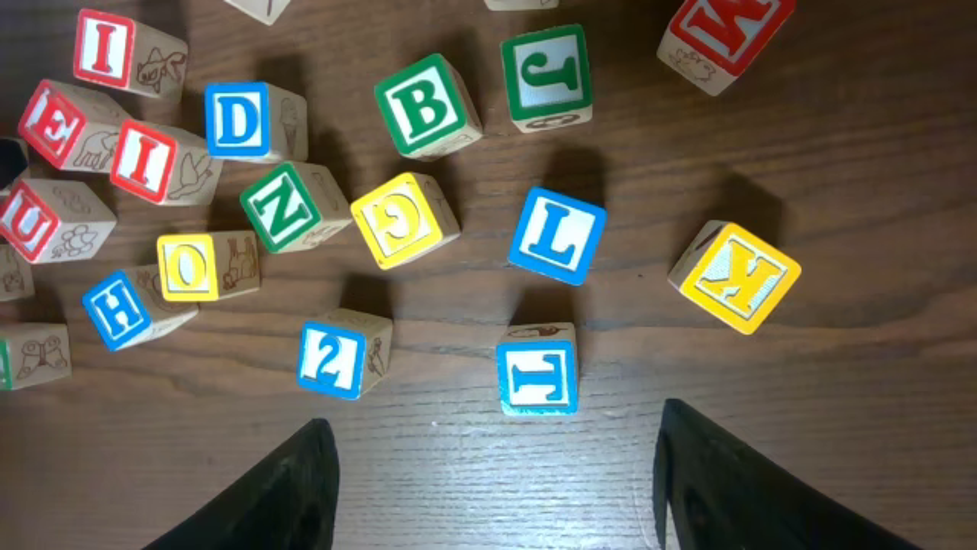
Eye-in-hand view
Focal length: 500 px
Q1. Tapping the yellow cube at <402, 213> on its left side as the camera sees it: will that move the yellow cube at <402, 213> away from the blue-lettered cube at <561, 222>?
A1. no

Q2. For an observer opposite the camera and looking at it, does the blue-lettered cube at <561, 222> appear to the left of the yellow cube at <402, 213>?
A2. yes

